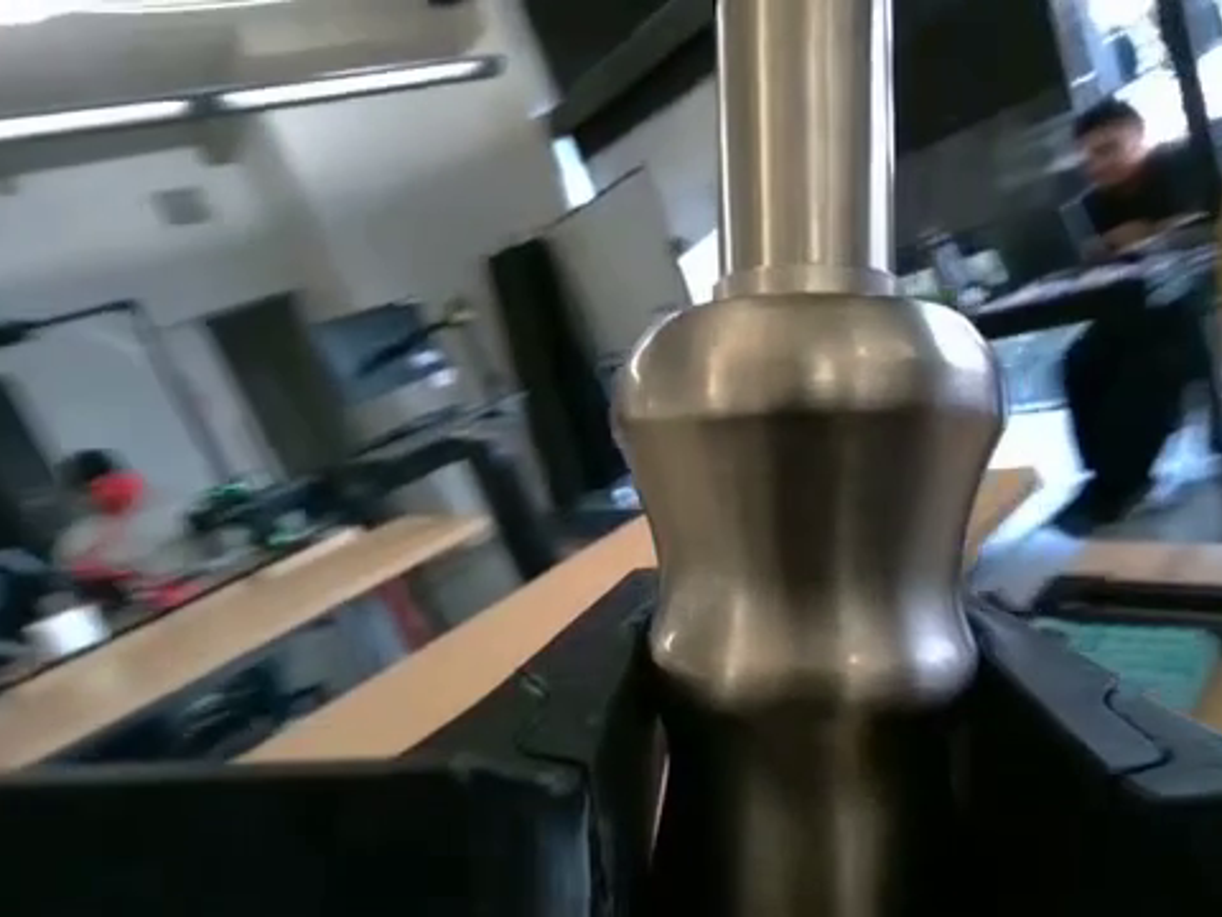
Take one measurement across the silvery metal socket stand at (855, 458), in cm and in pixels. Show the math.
Physical size ≈ 3.4 cm
Opposite edges: (630, 458), (986, 458)
Apparent size = 986 - 630 = 356 px
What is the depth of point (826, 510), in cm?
7.3
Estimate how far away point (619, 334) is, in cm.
417.3
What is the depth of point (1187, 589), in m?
0.734
